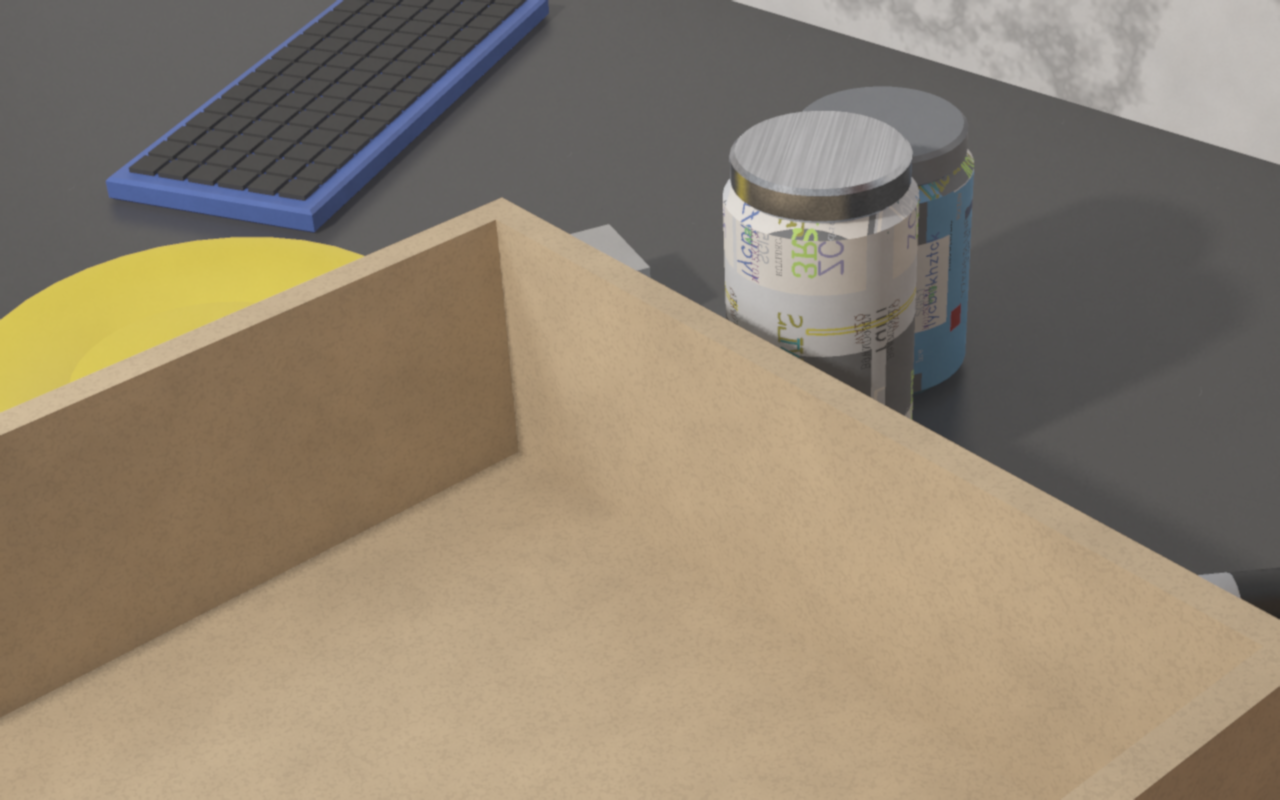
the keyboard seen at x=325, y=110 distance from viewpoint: 46.8 inches
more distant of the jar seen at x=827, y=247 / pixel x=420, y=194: Pixel x=420, y=194
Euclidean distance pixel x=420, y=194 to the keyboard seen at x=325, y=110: 3.8 inches
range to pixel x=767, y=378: 29.6 inches
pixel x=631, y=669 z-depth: 31.3 inches
